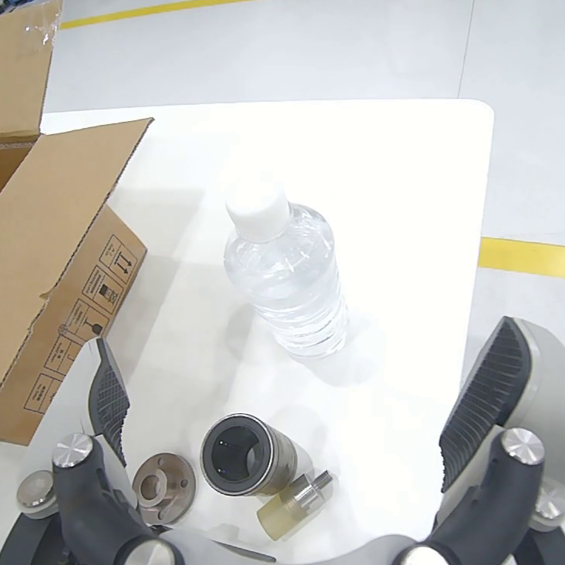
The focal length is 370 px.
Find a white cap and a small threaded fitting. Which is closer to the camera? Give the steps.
White cap: at (257, 210), depth ≈ 17.3 cm
Small threaded fitting: at (297, 499), depth ≈ 25.7 cm
Depths: 17.3 < 25.7
Answer: white cap
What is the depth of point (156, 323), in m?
0.38
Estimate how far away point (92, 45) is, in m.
2.12
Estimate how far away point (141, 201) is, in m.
0.47
